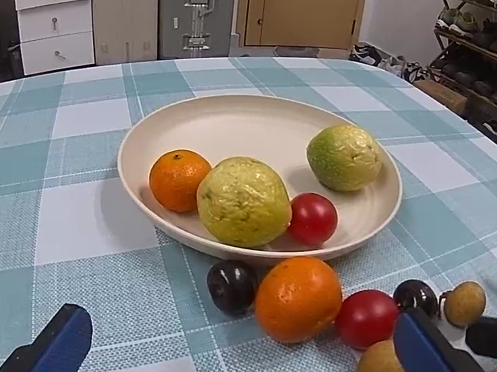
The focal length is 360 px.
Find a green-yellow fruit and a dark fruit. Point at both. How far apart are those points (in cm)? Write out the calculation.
Green-yellow fruit: at (243, 204), depth ≈ 21.0 cm
Dark fruit: at (230, 281), depth ≈ 19.6 cm
Difference in the image plane ≈ 4.3 cm
Depth difference = 21.0 − 19.6 = 1.4 cm
Distance = √(difference in the image plane² + depth difference²) = √(4.3² + 1.4²) = 4.5 cm
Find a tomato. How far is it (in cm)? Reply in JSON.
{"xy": [368, 316], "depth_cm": 17.6}
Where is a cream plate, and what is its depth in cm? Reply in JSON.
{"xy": [273, 130], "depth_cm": 37.1}
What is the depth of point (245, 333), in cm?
19.6
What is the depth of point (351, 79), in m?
0.581
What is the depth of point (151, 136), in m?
0.319
